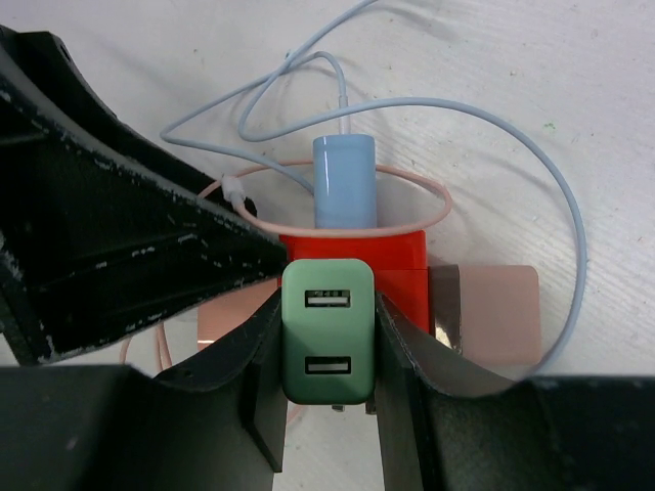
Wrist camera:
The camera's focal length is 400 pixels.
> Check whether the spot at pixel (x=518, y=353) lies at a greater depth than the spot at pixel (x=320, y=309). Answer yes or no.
Yes
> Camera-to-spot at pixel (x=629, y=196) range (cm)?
Approx. 17.4 cm
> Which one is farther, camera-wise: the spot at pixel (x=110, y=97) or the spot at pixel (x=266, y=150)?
The spot at pixel (x=110, y=97)
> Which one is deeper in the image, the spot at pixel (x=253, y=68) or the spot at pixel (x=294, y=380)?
The spot at pixel (x=253, y=68)
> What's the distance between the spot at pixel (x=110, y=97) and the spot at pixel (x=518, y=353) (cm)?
Approx. 33.7 cm
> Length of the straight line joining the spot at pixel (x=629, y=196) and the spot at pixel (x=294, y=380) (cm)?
Approx. 16.4 cm
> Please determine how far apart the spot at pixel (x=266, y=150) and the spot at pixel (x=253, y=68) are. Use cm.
Approx. 5.8 cm
